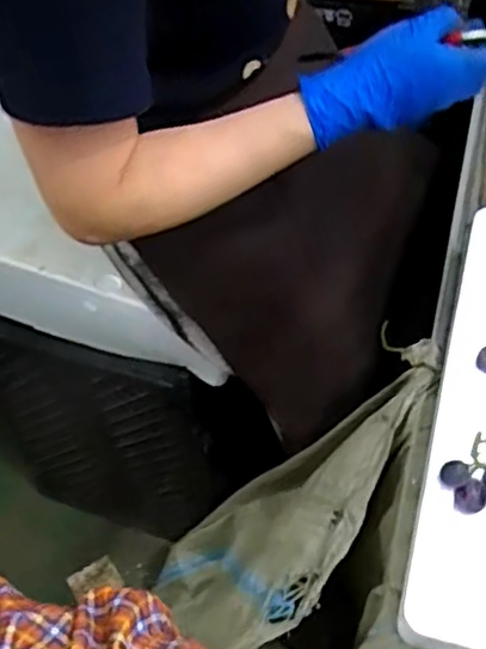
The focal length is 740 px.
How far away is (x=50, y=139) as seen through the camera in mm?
548

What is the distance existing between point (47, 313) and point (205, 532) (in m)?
0.422

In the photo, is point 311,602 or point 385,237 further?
point 385,237

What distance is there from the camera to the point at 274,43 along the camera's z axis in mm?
669

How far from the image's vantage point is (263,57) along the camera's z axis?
0.672 meters

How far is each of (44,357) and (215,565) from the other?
0.400 metres

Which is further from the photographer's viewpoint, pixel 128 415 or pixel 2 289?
pixel 128 415

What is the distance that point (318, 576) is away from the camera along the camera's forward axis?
2.118 feet

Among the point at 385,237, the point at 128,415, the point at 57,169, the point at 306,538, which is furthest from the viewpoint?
the point at 128,415

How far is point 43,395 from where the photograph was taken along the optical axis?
1.154 meters

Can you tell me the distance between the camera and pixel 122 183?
58.5cm

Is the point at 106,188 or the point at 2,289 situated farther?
the point at 2,289

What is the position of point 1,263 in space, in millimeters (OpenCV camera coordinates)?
(-282, -66, 899)

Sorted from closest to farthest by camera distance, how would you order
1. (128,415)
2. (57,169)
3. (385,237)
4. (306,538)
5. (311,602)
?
(57,169) → (311,602) → (306,538) → (385,237) → (128,415)

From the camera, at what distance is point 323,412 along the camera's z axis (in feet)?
3.095

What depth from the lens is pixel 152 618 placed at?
342 mm

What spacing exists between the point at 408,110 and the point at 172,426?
23.31 inches

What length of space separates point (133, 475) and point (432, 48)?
2.880 feet

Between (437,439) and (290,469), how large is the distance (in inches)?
13.48

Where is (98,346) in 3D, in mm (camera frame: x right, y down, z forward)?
(-187, 32, 975)

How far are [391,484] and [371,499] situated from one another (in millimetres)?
24

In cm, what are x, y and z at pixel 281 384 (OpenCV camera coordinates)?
(4.7, 7.5, 90.0)

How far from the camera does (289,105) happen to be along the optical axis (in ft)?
1.958
